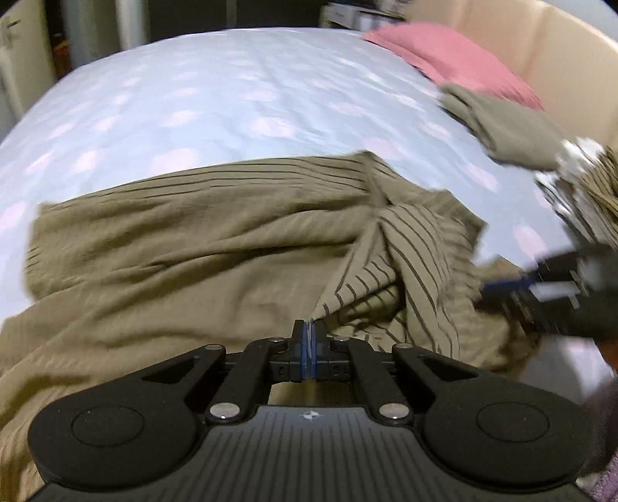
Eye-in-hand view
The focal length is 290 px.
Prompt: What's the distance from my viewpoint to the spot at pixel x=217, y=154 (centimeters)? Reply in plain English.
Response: Relative to the camera, the spot at pixel x=217, y=154 sits at a depth of 33.1 cm.

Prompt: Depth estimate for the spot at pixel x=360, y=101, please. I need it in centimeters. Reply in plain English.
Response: The spot at pixel x=360, y=101 is at a depth of 48.3 cm.

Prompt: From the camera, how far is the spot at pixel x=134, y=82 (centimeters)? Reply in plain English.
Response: The spot at pixel x=134, y=82 has a depth from the camera of 52.0 cm.

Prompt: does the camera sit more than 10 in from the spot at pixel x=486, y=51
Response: yes

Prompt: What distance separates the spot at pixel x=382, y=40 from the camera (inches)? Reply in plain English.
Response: Seen from the camera, the spot at pixel x=382, y=40 lies at a depth of 36.0 in.

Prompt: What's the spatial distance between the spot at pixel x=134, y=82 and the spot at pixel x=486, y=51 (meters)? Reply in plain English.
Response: Measured point to point, the spot at pixel x=134, y=82 and the spot at pixel x=486, y=51 are 1.122 m apart.

